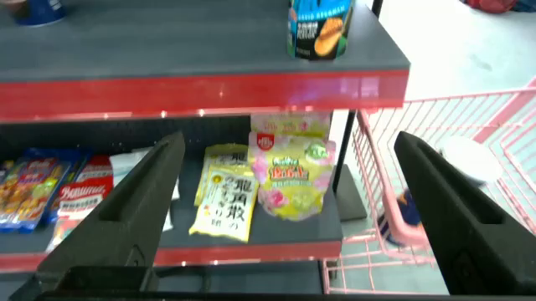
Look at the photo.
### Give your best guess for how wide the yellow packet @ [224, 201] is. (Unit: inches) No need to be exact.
Close to 5 in.

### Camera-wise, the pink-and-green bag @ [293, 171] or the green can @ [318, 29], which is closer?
Going with the green can.

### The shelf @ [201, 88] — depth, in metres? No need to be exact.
Somewhere near 0.28 m.

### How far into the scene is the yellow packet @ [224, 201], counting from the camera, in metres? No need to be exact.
It's 0.64 m away.

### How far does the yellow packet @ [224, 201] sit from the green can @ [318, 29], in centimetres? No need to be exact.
The distance is about 47 cm.

